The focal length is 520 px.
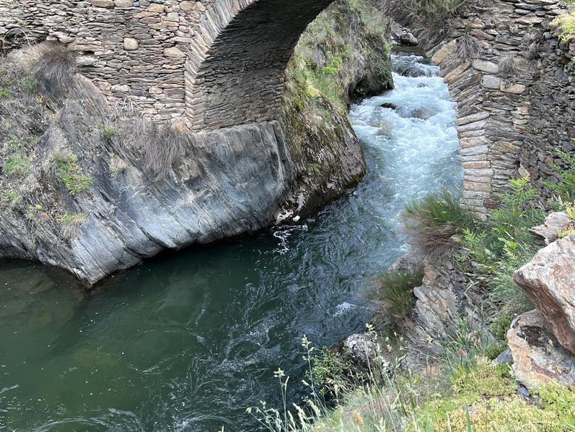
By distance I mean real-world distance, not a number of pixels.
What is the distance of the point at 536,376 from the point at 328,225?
7.40 metres

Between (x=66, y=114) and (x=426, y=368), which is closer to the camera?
(x=426, y=368)

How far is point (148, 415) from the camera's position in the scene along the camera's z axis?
20.6 feet

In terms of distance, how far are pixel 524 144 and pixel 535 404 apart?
356 cm

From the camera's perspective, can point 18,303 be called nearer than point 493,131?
No

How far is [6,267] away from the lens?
8.59 m

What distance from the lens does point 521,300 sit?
3698mm

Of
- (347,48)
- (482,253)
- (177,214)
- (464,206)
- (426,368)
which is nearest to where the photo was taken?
(426,368)

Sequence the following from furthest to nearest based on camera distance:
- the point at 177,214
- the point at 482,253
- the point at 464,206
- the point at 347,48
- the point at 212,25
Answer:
the point at 347,48 → the point at 177,214 → the point at 212,25 → the point at 464,206 → the point at 482,253

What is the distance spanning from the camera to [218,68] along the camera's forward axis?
27.9 ft

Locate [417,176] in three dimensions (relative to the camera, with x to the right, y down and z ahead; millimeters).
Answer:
(2810, -859, 11191)

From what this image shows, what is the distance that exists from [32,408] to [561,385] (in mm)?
5991

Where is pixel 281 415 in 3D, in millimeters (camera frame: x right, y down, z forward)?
(-74, 2490, 6577)

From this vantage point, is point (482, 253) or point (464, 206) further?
point (464, 206)

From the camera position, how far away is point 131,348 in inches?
289

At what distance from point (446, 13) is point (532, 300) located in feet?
12.2

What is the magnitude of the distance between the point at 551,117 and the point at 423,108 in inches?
361

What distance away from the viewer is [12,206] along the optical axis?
847 centimetres

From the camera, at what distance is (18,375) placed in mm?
6808

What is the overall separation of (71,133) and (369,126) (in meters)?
7.52

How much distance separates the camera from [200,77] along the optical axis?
8.37m

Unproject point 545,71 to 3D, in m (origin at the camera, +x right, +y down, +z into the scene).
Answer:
(2.56, -1.43, 5.09)

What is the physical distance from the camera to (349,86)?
14036 mm
